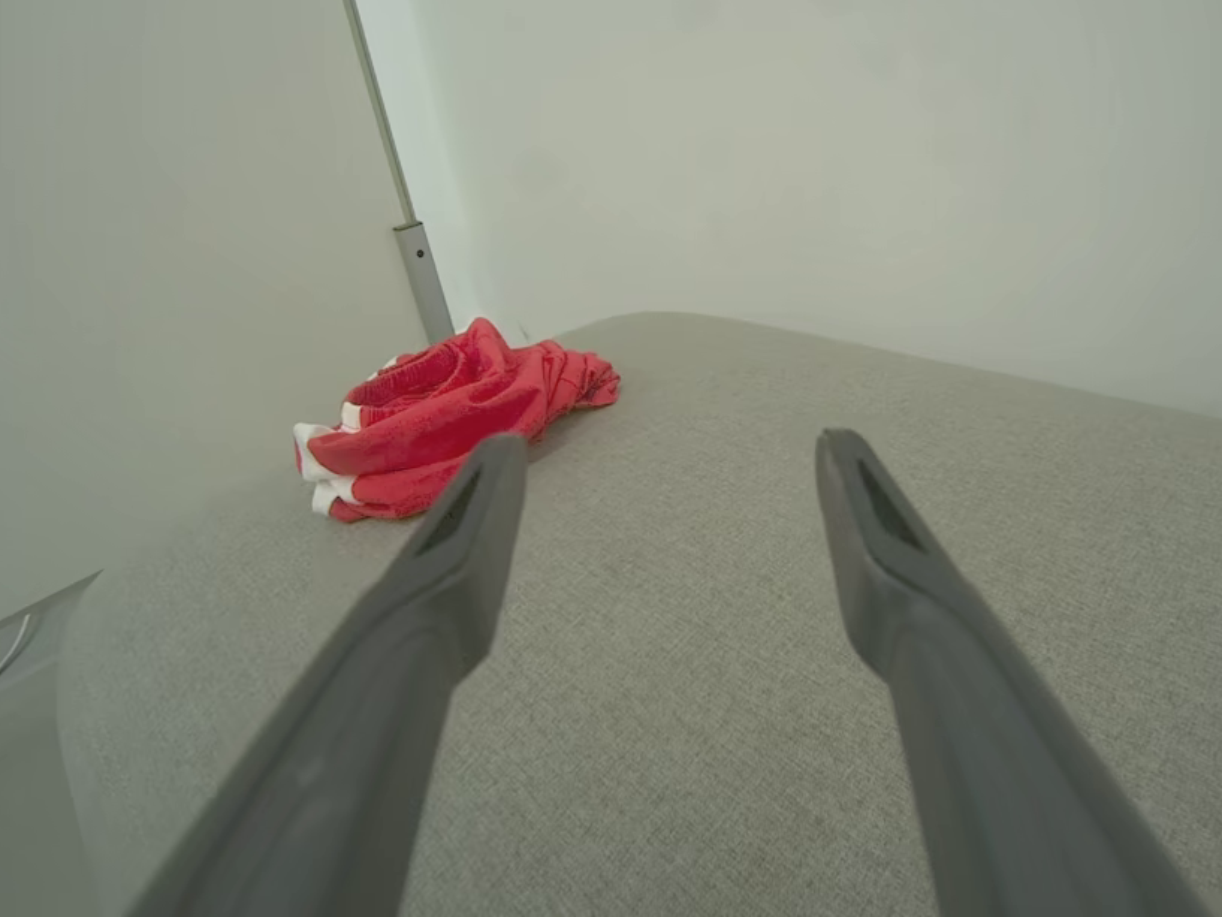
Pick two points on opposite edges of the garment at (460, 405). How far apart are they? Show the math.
True span ~ 16.2 cm
Opposite edges: (315, 488), (562, 348)
Span in the image = sqrt((562 - 315)**2 + (488 - 348)**2) = 284 px
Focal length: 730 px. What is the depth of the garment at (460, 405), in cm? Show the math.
Depth = focal length * true span / span in the image = 730 * 16.2 / 284 = 41.6 cm
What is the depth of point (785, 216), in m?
0.72
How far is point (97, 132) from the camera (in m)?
0.84
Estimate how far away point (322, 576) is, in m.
0.37
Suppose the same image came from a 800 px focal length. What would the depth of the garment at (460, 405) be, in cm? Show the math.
Depth = focal length * true span / span in the image = 800 * 16.2 / 284 = 45.6 cm
